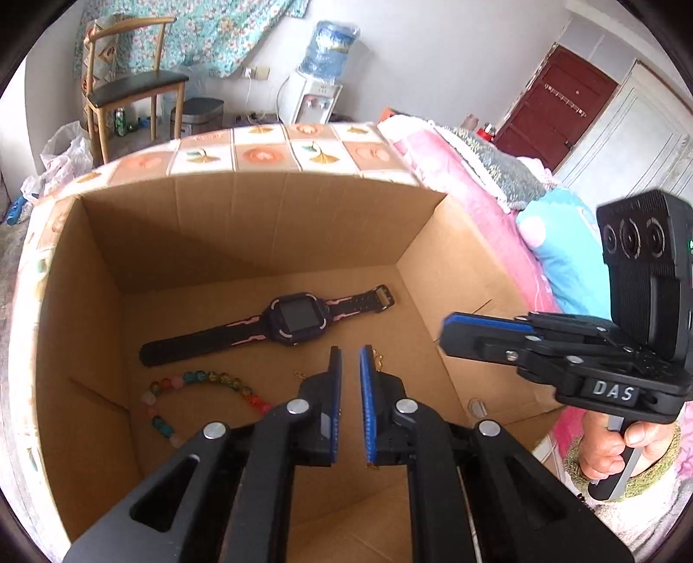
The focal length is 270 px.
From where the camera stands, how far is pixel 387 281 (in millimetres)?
293

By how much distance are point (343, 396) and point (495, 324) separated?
13.7 centimetres

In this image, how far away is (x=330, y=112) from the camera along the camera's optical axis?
139.4 cm

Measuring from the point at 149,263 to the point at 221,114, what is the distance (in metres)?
1.31

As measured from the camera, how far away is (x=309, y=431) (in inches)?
2.78

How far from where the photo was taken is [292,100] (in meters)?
1.27

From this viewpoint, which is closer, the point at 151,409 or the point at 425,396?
the point at 151,409

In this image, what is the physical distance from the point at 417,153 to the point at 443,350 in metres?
0.51

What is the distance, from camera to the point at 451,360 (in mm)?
251

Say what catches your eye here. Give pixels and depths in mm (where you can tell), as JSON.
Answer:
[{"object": "open cardboard box", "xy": [225, 230], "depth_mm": 176}, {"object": "tiled leaf-pattern cloth", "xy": [260, 151], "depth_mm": 361}, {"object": "pink blanket", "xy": [454, 173], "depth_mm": 469}, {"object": "wooden chair", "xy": [125, 87]}, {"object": "coloured bead bracelet", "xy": [207, 379]}, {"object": "water dispenser", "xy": [319, 87]}]

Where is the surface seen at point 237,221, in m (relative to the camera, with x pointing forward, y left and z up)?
(0.175, 0.078, 0.050)

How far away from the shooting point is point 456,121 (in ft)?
6.38

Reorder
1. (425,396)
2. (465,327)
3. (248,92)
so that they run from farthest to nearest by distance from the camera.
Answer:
(248,92)
(425,396)
(465,327)

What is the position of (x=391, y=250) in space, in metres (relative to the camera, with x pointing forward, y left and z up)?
(0.282, -0.048, 0.044)

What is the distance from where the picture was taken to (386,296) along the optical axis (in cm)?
26.6

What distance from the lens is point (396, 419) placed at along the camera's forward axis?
7.2 centimetres

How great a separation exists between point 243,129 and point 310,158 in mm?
151

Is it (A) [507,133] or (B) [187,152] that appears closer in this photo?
(B) [187,152]
